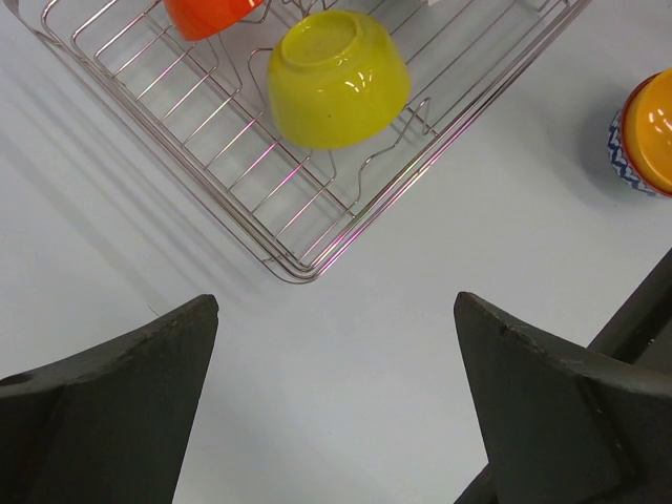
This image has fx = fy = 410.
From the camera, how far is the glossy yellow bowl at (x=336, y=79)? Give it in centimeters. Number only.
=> 27.7
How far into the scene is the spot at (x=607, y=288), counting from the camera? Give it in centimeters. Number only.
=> 39.5
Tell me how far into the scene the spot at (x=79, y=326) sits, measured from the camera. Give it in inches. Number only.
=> 14.6
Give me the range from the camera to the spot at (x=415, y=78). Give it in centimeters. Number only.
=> 40.6
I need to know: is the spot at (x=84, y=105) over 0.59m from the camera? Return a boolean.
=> False
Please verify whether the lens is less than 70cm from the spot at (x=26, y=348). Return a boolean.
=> True
